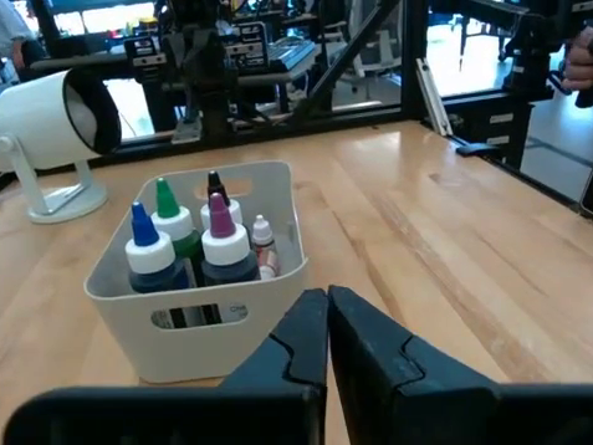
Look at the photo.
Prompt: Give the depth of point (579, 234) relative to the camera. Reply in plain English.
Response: The distance between the lens and point (579, 234) is 15.3 in.

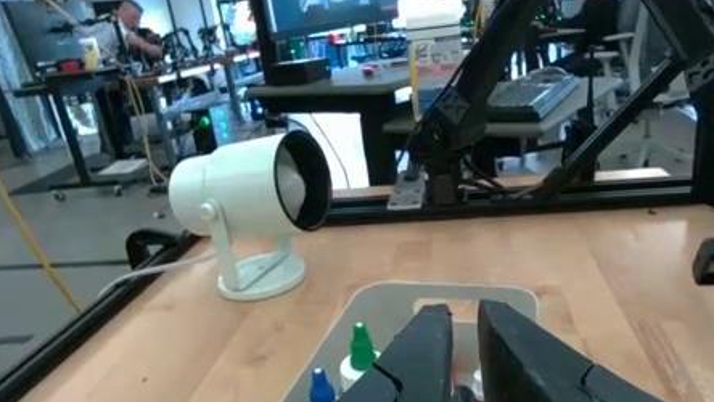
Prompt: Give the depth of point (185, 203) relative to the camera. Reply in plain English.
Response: The distance between the lens and point (185, 203) is 22.8 in.

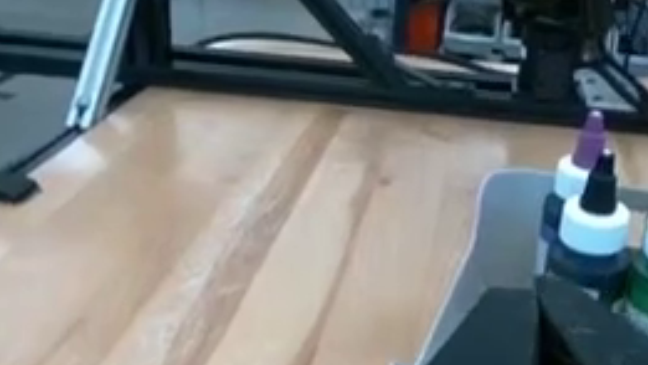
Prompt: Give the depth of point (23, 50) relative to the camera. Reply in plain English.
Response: The distance between the lens and point (23, 50) is 30.5 in.

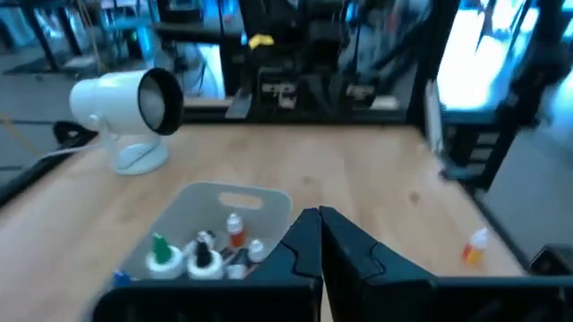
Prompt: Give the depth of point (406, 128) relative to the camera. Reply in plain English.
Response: The distance between the lens and point (406, 128) is 27.0 in.

